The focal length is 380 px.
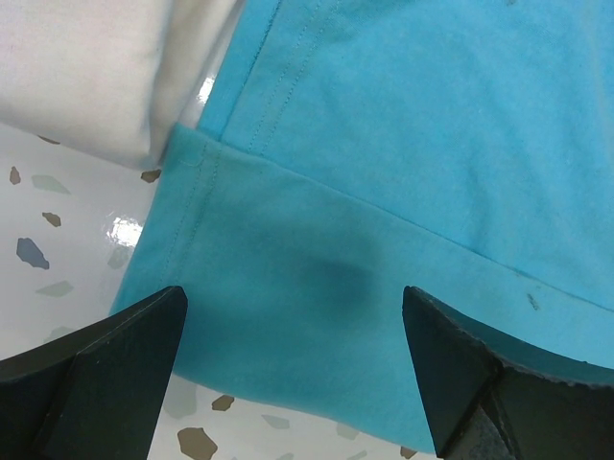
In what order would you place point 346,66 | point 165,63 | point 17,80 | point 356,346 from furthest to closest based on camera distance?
point 356,346, point 346,66, point 165,63, point 17,80

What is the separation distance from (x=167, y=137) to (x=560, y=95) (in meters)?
0.177

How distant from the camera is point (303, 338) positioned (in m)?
0.177

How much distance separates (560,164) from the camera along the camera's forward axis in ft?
0.583

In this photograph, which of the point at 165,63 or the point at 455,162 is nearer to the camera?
the point at 165,63

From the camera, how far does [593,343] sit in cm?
19.7

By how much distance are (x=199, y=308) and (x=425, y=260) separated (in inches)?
4.22

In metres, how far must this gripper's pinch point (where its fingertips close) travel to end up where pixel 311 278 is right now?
0.025

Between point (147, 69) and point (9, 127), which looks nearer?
point (147, 69)

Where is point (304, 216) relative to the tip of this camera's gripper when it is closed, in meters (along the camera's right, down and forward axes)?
(0.004, -0.032, 0.019)

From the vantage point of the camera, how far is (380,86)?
0.530ft

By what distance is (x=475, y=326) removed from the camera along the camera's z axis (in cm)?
10.0

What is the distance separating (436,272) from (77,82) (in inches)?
6.35

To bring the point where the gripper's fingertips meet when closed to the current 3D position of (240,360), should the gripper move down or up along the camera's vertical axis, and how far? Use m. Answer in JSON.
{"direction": "down", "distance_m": 0.036}

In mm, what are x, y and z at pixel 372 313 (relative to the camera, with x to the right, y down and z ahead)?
(29, 39, 179)

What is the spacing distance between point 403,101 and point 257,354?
133 mm

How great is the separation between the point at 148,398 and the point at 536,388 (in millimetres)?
104

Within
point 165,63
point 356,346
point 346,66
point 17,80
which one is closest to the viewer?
point 17,80

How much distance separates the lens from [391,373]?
18.6cm

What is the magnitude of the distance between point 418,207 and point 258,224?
0.242ft

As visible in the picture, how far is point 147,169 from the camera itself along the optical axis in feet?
0.484

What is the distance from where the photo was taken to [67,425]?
0.076m

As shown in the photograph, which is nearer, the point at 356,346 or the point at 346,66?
the point at 346,66

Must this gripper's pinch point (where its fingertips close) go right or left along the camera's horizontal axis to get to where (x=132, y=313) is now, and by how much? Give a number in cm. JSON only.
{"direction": "left", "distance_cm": 4.5}

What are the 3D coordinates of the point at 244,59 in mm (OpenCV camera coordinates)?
(-28, -71, 151)

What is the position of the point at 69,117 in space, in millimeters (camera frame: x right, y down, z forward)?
(-78, -37, 119)

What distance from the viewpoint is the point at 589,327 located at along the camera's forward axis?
19.5 cm
